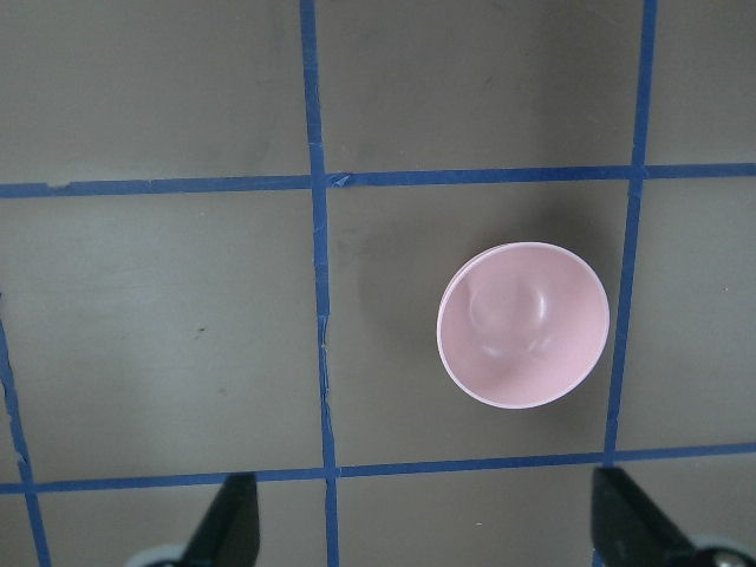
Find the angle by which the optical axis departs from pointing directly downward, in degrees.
15 degrees
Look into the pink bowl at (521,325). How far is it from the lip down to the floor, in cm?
5.0 centimeters
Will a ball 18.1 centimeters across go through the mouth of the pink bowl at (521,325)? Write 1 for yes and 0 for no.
0
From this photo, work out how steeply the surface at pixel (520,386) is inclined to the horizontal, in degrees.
71 degrees
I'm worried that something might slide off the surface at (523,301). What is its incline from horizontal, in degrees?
6 degrees
